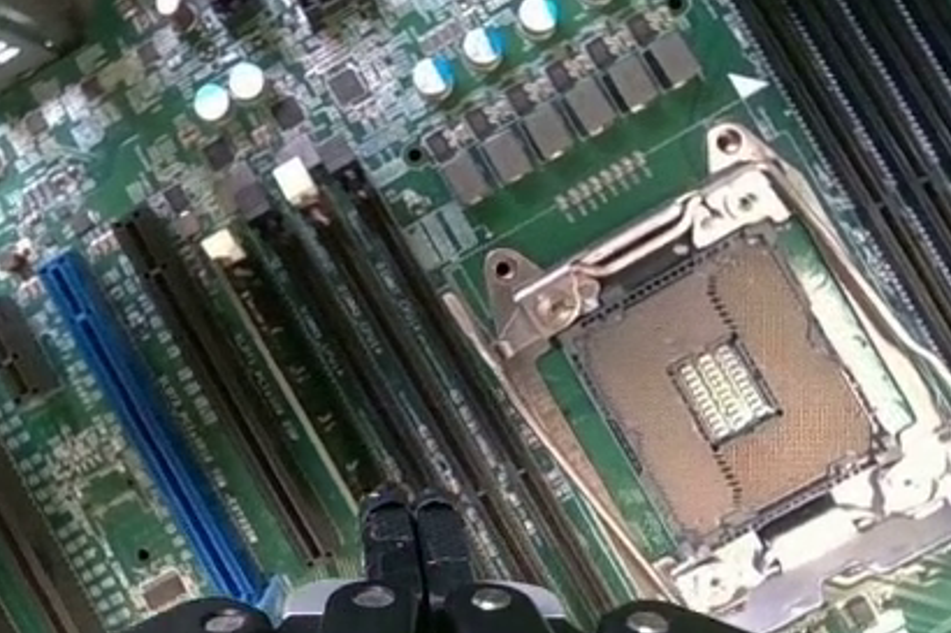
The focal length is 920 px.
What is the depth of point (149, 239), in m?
0.20
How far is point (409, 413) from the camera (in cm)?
20.7
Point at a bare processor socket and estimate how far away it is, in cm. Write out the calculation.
Pixel: (736, 395)
Edge pixels: (641, 217), (837, 573)
Size in the image = sqrt((837 - 641)^2 + (573 - 217)^2) = 406 px
Physical size ≈ 8.5 cm
Depth = focal length * physical size / size in the image = 920 * 8.5 / 406 = 19.3 cm
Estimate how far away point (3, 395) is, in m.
0.22
